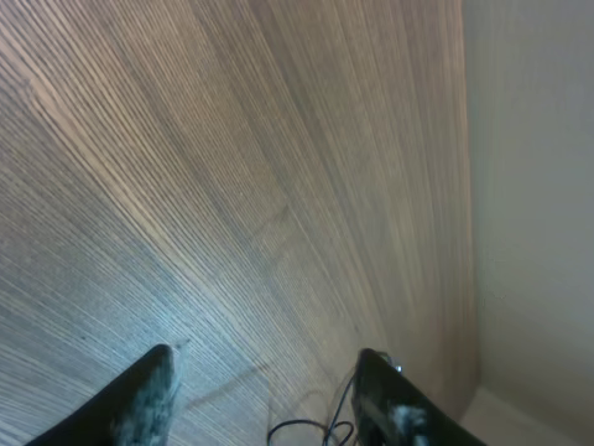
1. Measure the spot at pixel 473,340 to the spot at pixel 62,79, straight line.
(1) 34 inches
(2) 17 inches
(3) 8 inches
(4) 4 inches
(1)
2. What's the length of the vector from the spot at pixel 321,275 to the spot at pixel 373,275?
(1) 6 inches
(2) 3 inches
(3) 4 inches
(3)
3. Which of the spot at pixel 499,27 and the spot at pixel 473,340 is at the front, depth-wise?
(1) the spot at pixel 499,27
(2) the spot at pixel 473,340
(1)
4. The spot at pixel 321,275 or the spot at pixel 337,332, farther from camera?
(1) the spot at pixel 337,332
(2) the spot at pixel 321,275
(1)
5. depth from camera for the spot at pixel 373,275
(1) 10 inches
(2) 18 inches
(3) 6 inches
(2)
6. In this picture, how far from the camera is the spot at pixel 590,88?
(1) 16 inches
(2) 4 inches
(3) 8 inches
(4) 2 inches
(1)
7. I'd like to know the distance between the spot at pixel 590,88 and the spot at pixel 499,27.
4 inches
